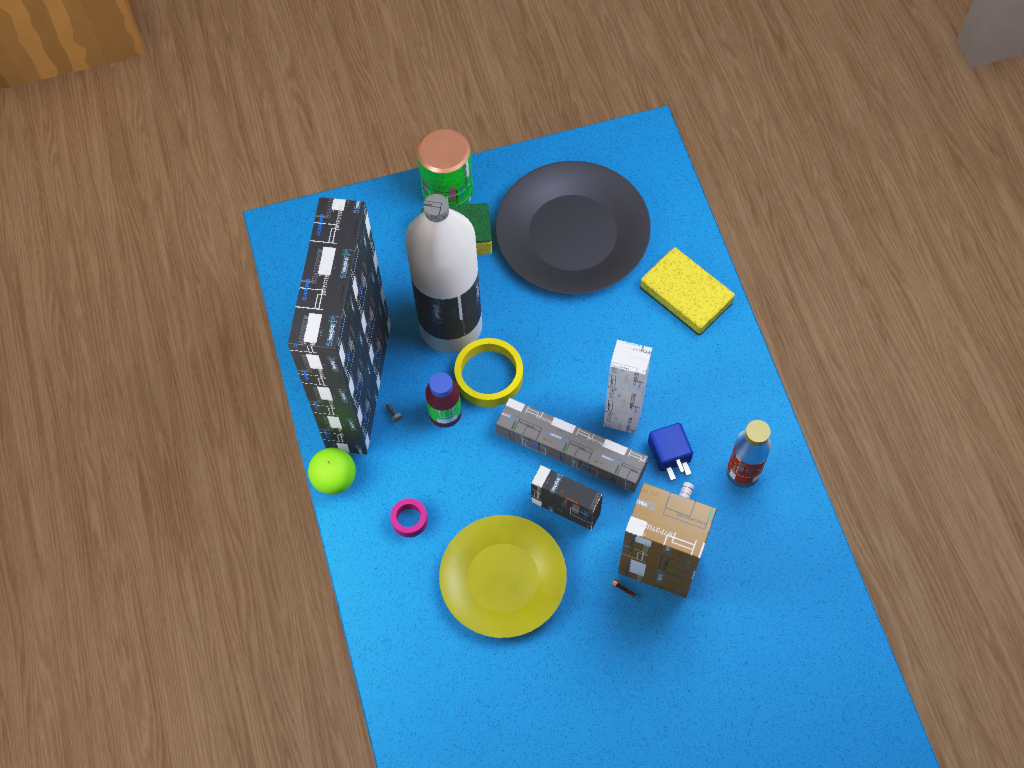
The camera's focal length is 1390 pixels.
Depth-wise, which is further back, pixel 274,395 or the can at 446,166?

pixel 274,395

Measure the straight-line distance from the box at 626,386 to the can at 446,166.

0.42 m

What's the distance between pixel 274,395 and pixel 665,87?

1.06 m

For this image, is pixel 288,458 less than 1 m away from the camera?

no

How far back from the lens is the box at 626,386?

1.74 m

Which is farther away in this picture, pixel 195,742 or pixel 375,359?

pixel 195,742

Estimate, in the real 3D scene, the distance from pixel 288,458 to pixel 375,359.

0.82 m

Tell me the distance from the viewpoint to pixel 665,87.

2.95 m

